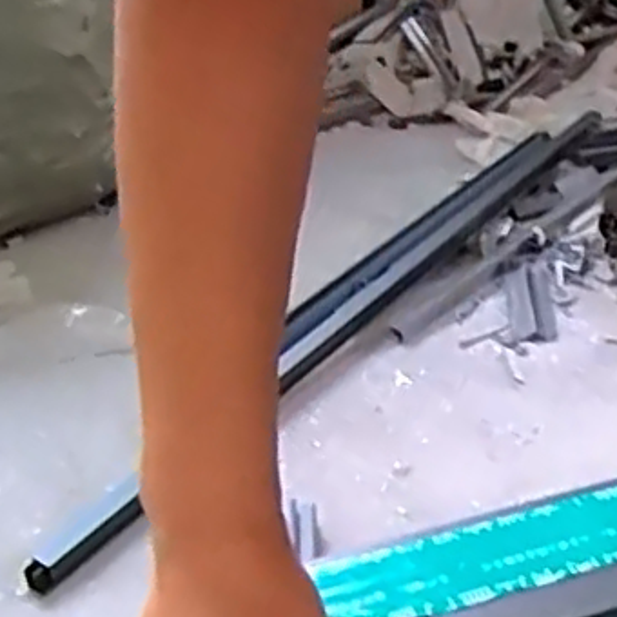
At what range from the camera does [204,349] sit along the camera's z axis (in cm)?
36.0

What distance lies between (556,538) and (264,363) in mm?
156

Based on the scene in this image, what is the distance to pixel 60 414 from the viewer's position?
123.9cm

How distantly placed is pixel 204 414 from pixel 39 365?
104.0 cm

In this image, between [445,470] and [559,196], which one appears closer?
[445,470]

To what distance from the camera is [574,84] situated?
6.532ft

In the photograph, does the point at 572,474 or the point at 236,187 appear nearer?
the point at 236,187

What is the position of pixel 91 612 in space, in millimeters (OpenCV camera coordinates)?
(-199, 280, 951)

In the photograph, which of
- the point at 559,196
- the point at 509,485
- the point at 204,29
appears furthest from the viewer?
the point at 559,196

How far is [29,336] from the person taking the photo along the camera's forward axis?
1422 mm

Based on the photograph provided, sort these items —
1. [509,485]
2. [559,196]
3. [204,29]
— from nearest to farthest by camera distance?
[204,29] → [509,485] → [559,196]

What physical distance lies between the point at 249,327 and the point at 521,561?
157 millimetres

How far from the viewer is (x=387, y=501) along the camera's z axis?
1.057 meters

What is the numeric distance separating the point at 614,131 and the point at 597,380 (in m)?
0.678

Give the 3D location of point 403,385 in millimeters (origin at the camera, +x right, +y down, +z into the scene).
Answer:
(116, 93, 1229)

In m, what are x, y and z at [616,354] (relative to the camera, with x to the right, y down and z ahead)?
(0.381, 0.057, 1.248)

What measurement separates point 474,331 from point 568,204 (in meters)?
0.380

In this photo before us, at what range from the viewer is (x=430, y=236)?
58.98 inches

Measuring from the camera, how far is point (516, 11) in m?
2.166

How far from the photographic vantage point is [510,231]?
150.3 centimetres

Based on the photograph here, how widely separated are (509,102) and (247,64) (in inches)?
64.92

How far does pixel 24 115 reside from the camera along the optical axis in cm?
148.0

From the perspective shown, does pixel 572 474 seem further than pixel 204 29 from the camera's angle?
Yes
